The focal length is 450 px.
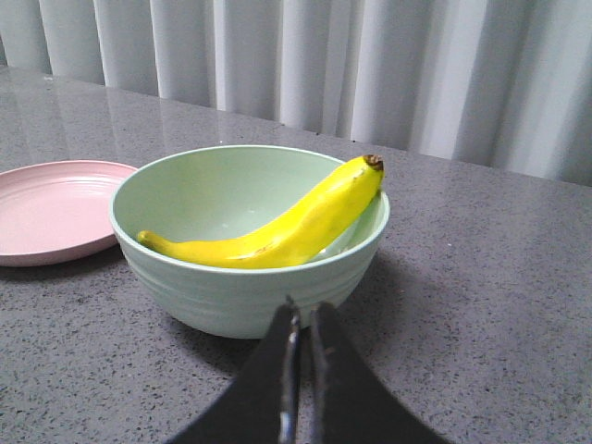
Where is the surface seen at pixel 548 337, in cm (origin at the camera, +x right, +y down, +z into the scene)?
(18.9, 9.5, 34.8)

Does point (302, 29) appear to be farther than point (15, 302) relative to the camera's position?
Yes

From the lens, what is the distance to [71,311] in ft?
1.130

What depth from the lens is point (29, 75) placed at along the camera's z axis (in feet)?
3.291

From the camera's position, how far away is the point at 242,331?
276mm

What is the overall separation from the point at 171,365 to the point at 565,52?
1.885 ft

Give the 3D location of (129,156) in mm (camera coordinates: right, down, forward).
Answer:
(-231, -76, 618)

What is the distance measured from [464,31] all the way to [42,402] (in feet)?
1.983

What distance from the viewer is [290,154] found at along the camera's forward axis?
0.408 m

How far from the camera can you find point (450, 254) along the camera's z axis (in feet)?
1.457

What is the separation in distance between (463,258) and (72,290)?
348 mm

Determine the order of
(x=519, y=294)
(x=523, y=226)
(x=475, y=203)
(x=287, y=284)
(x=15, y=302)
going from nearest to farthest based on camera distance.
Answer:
(x=287, y=284), (x=15, y=302), (x=519, y=294), (x=523, y=226), (x=475, y=203)

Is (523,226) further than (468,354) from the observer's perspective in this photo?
Yes

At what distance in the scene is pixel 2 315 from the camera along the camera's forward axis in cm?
33.7

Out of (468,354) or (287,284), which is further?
(468,354)

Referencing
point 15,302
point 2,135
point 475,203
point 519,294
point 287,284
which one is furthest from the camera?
point 2,135

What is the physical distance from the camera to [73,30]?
88.3 centimetres

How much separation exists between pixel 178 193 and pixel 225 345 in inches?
5.54

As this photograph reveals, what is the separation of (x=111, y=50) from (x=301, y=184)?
642 mm

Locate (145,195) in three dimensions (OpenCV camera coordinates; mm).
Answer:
(-122, -13, 360)

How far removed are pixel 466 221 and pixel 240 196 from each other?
257 mm

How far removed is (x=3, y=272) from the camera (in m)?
0.382

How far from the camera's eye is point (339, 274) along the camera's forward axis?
26.7 centimetres
